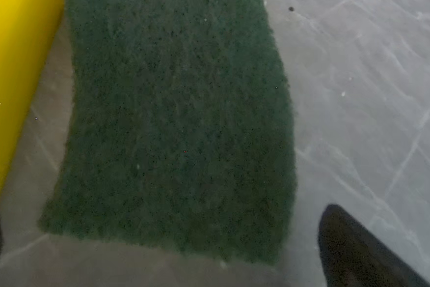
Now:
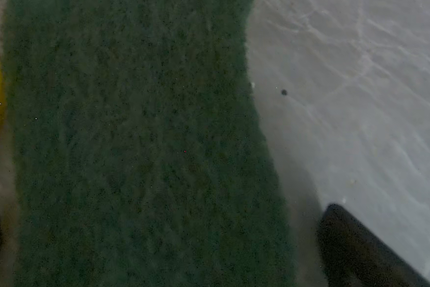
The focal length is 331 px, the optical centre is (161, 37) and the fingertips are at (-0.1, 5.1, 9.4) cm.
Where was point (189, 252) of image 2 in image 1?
[208, 118]
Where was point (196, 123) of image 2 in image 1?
[217, 20]
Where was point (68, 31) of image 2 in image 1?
out of view
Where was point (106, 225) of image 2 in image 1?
[143, 93]
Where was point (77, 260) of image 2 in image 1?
[120, 118]
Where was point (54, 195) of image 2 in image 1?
[102, 70]
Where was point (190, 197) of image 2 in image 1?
[211, 76]
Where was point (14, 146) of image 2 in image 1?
[72, 32]
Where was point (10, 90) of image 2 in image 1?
out of view
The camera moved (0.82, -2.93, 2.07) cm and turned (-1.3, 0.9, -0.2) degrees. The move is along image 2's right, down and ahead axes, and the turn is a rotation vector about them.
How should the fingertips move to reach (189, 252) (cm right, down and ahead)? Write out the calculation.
Same point in image 1: (208, 118)
Lens distortion: small
Corrected for the turn = (208, 118) rotated by (1.3, -0.9, 0.2) degrees = (202, 110)
Shift in y = 110 - 252 = -142 px
Pixels from centre = 110 - 37 = 73 px
Depth = (focal length · move down - pixels from centre · move ahead) / shift = (331 · (-2.93) - 73 · 2.07) / (-142) = (-969.83 - 151.11) / (-142) = -1120.94 / (-142) = 7.9 cm
Right of the camera ≈ 0.7 cm
Down from the camera ≈ 4.8 cm
Offset = (right, down, depth) - fingertips = (0.7, 4.8, 7.9) - (-0.1, 5.1, 9.4) = (0.8, -0.3, -1.5) cm
If I closed now, would that point be between the fingertips? yes
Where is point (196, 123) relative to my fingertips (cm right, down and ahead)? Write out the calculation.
Same point in image 1: (217, 20)
Lens distortion: small
Corrected for the turn = (217, 20) rotated by (1.3, -0.9, 0.2) degrees = (212, 13)
Shift in y = 13 - 123 = -110 px
Pixels from centre = 13 - 37 = -24 px
Depth = (focal length · move down - pixels from centre · move ahead) / shift = (331 · (-2.93) - (-24) · 2.07) / (-110) = (-969.83 - (-49.68)) / (-110) = -920.15 / (-110) = 8.4 cm
Right of the camera ≈ 0.9 cm
Down from the camera ≈ 2.0 cm
Offset = (right, down, depth) - fingertips = (0.9, 2.0, 8.4) - (-0.1, 5.1, 9.4) = (1.0, -3.1, -1.0) cm
If I closed now, would that point be between the fingertips? no
